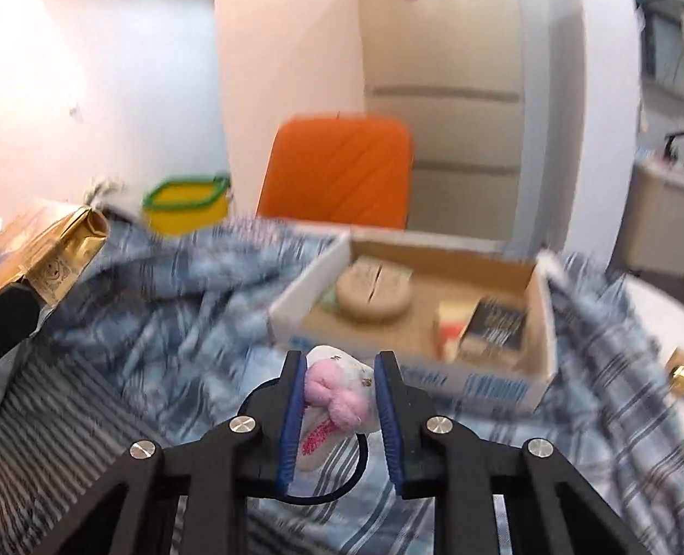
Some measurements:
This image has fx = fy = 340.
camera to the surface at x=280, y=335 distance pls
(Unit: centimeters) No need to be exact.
29 cm.
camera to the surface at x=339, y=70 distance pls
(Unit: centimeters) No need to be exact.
138 cm.
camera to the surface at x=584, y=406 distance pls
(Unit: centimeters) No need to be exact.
21 cm.
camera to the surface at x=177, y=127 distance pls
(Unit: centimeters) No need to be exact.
268 cm.
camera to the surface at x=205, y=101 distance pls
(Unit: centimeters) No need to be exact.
286 cm.
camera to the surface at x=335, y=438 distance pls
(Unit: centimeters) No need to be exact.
11 cm.
